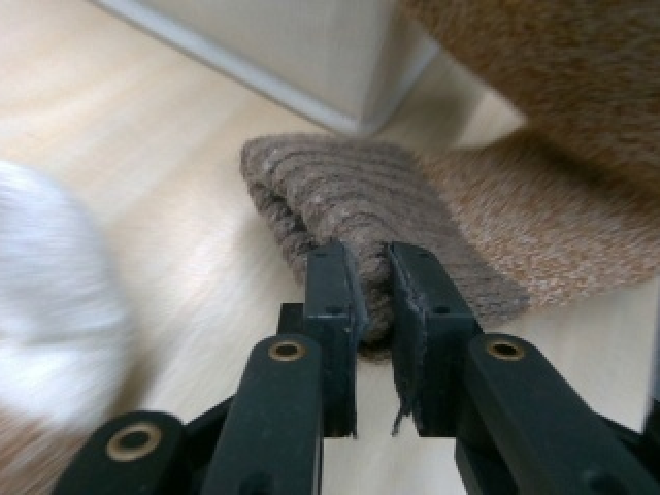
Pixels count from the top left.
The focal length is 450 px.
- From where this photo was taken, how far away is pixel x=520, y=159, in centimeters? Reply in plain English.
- From the viewpoint of this photo, pixel x=520, y=159 is 16.8 cm away.
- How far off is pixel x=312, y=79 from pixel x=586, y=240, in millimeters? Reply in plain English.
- The straight-line distance between pixel x=586, y=240 and pixel x=312, y=79 is 118 mm.
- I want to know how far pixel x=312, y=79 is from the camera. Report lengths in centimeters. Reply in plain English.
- The range from the camera to pixel x=312, y=79 is 18.1 cm.
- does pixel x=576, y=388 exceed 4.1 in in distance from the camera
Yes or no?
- yes
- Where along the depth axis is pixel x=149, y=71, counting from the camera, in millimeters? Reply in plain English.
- Pixel x=149, y=71 is at a depth of 196 mm.
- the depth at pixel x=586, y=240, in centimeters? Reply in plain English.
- The depth of pixel x=586, y=240 is 14.0 cm.
